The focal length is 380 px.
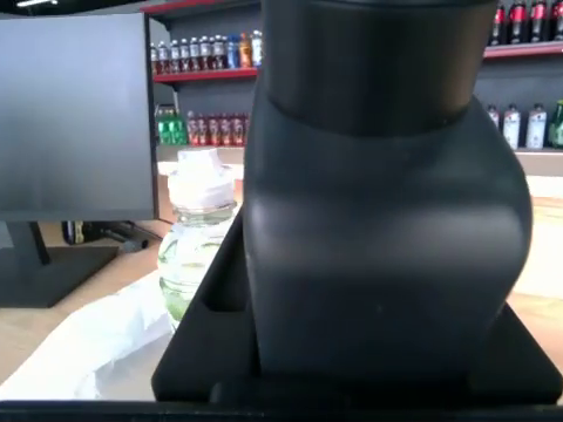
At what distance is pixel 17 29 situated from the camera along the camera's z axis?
0.55 meters

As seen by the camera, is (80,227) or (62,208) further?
(80,227)

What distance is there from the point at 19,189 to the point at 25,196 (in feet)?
0.05

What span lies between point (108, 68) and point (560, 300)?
0.66 meters

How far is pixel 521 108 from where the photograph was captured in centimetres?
165.4

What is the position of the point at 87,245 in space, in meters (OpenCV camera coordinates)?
(-0.361, 0.065, 0.739)

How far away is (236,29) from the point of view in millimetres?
1974

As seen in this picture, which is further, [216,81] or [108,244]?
[216,81]

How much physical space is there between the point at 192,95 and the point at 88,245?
1.59m

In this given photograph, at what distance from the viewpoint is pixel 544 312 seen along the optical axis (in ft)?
1.42

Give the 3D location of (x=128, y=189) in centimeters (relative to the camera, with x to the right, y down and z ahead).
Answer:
(-21.2, -3.0, 55.0)

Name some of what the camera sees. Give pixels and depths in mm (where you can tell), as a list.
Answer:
- drink bottle [194, 245]: 203 mm
- bag [86, 352]
- black pump bottle [386, 223]

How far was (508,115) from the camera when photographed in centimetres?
157.7

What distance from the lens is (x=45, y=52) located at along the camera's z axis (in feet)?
1.80

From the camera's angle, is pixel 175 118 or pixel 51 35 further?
pixel 175 118

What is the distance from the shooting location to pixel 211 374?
0.07 m

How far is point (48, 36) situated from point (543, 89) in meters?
1.83

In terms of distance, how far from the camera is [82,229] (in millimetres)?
754
